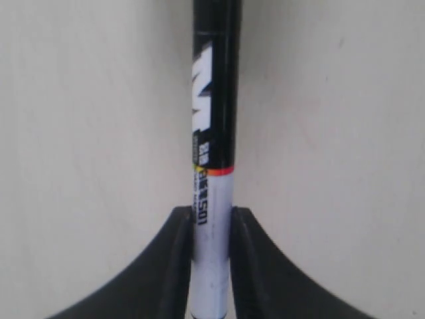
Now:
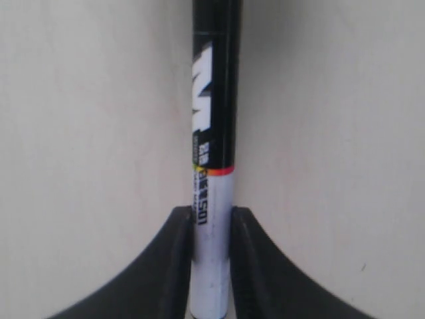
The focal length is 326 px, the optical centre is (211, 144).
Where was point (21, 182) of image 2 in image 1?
out of view
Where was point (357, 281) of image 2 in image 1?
[331, 49]
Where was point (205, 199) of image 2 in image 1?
moved
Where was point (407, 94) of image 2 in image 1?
out of view
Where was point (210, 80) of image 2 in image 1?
moved
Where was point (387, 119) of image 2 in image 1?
out of view
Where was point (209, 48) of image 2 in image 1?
moved
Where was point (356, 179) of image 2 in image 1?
out of view
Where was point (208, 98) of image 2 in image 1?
moved
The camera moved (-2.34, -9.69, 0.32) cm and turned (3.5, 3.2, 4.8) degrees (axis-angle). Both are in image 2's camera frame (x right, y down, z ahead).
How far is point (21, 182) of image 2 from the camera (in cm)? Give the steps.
Same point in image 1: out of view, so can't triangulate
Depth by eye ≈ 13.2 cm
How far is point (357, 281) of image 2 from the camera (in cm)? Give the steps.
Same point in image 1: (331, 49)
Lens distortion: small
Without the rotation = (331, 49) rotated by (-3.5, -3.2, -4.8) degrees = (302, 63)
Disparity in y = 63 - 281 = -218 px
Pixels from centre = 63 - 144 = -81 px
Depth = (focal length · move down - pixels from centre · move ahead) / disparity = (326 · (-9.69) - (-81) · 0.32) / (-218) = (-3158.94 - (-25.92)) / (-218) = -3133.02 / (-218) = 14.4 cm
